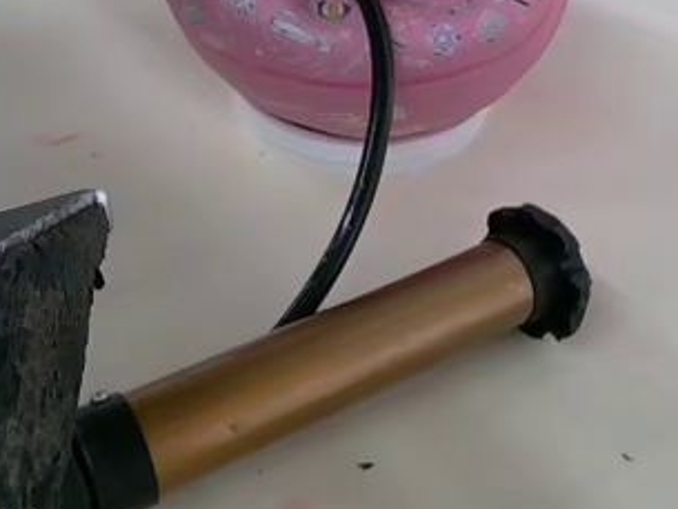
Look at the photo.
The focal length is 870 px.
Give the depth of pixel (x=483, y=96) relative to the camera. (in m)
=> 0.322 meters
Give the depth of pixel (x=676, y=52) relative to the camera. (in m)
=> 0.436 meters
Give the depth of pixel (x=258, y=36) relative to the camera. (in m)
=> 0.312 meters
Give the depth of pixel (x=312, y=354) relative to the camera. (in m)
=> 0.254 meters
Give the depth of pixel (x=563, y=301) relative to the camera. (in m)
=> 0.284 meters
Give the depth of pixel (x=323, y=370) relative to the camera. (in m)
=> 0.252 meters
